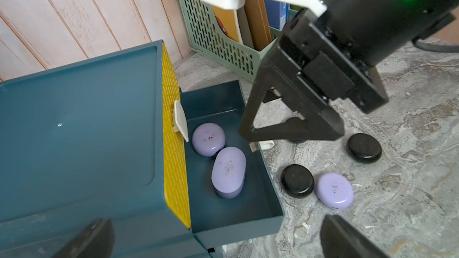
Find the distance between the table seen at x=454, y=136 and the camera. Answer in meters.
0.353 meters

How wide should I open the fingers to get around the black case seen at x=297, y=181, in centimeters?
4.7 centimeters

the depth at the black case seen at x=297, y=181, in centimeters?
33.2 centimeters

